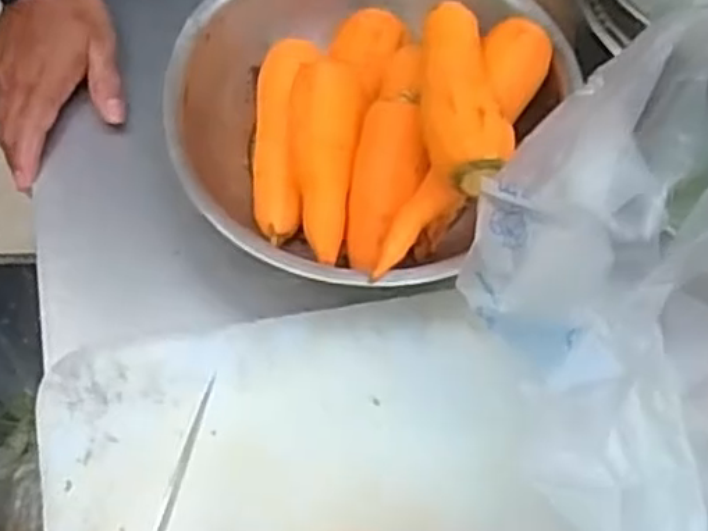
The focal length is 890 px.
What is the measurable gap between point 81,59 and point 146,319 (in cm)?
19.9

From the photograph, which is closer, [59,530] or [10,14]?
[59,530]

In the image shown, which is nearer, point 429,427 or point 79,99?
point 429,427

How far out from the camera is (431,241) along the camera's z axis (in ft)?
1.992

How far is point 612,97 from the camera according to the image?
45.8cm

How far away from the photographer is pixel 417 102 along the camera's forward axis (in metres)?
0.566

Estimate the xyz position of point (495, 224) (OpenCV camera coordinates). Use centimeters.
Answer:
(7.2, -2.1, 46.3)

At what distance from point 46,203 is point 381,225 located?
243 millimetres

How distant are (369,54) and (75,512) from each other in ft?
1.181

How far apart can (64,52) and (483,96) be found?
1.012 ft

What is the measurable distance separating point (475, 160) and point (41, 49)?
0.334 meters

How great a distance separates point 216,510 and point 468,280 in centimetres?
19.7

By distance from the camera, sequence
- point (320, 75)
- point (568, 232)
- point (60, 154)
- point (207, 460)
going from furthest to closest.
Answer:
1. point (60, 154)
2. point (320, 75)
3. point (207, 460)
4. point (568, 232)

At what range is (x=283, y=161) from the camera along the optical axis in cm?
60.0

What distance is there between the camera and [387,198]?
56.5 centimetres

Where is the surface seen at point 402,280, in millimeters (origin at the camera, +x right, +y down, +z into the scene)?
(29, 9, 532)

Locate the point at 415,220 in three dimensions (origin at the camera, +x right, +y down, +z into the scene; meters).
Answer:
(0.037, -0.028, 0.550)

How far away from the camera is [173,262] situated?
625 mm

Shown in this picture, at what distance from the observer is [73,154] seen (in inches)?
25.13

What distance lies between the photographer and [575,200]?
18.02 inches

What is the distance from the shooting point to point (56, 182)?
628 millimetres

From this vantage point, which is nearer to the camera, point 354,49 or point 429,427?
point 429,427

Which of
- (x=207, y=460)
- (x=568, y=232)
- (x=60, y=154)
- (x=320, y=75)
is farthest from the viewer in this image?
(x=60, y=154)
